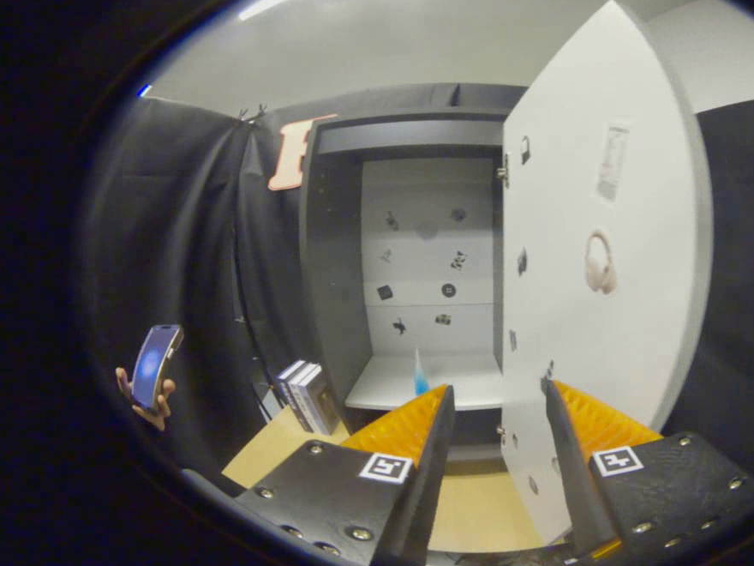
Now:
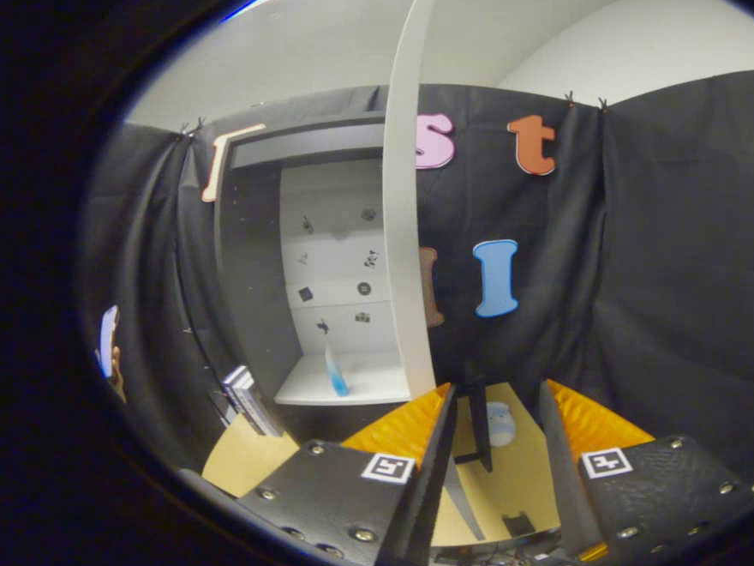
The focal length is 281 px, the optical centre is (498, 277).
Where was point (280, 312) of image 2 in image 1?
[356, 309]
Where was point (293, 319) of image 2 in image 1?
[368, 317]
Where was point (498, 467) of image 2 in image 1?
hidden
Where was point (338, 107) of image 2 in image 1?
[419, 101]
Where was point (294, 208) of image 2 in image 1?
[377, 203]
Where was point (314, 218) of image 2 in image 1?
[399, 214]
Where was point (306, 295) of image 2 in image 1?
[385, 293]
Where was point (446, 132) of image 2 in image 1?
hidden
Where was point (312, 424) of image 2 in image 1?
hidden
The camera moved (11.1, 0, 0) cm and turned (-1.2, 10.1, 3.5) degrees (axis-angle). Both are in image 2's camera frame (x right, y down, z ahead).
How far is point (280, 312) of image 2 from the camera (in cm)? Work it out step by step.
In image 1: (356, 309)
Lens distortion: too large to triangulate
Depth by eye ≈ 56.8 cm
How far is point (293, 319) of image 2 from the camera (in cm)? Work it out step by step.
In image 1: (368, 317)
Lens distortion: too large to triangulate
Depth by eye ≈ 62.5 cm
